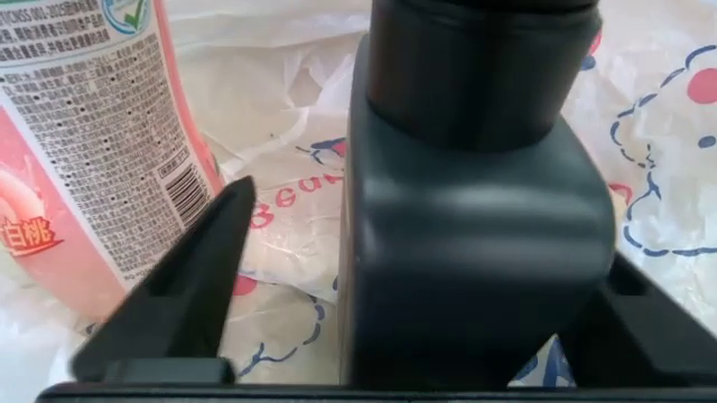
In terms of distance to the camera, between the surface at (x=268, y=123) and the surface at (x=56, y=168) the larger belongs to the surface at (x=268, y=123).
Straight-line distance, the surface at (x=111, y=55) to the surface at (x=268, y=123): 14.2 cm.
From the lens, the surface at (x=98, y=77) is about 8.3 cm away.
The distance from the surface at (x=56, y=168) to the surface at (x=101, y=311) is 5.4 cm.
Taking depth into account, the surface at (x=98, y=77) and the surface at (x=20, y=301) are 8.4 cm apart.
